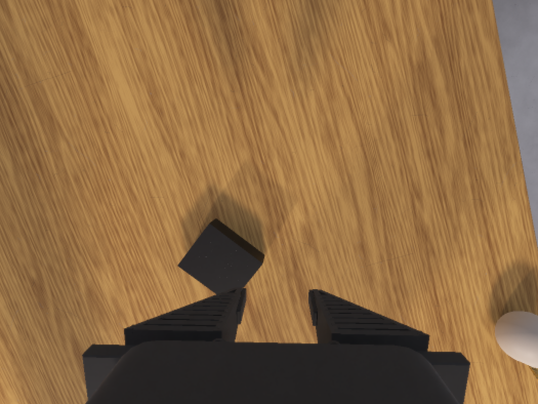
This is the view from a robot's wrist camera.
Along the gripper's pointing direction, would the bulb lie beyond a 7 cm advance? No.
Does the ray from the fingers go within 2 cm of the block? No.
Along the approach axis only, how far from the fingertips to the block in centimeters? 6.8 cm.
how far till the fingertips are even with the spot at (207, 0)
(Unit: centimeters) 9.7 cm.
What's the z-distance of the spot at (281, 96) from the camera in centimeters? 21.8 cm.
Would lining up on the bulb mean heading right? Yes.
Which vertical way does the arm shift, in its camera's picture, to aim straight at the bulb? Down.
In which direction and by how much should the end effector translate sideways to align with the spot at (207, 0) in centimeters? Left: 5.0 cm.
